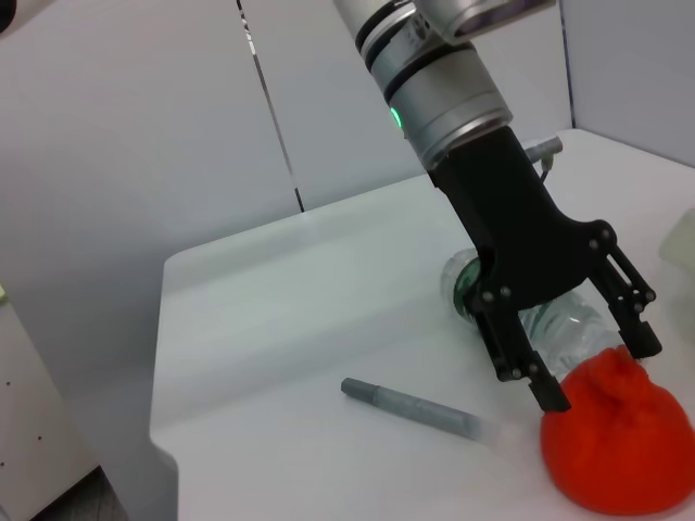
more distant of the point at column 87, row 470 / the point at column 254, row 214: The point at column 87, row 470.
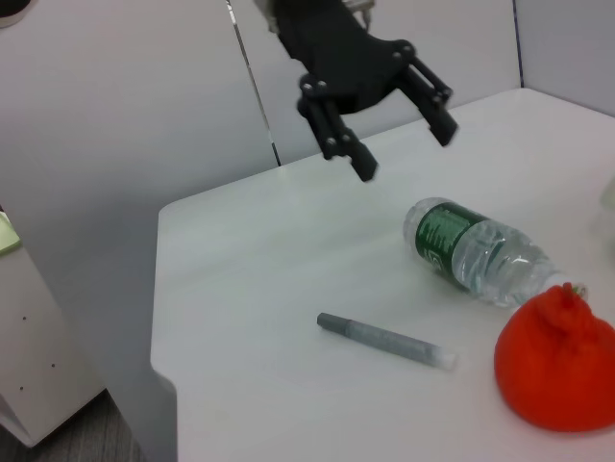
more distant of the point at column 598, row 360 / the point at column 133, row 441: The point at column 133, row 441.
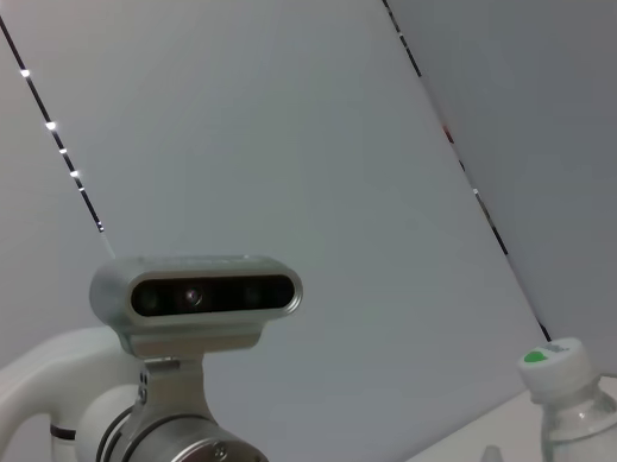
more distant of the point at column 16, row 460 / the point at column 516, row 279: The point at column 516, row 279.
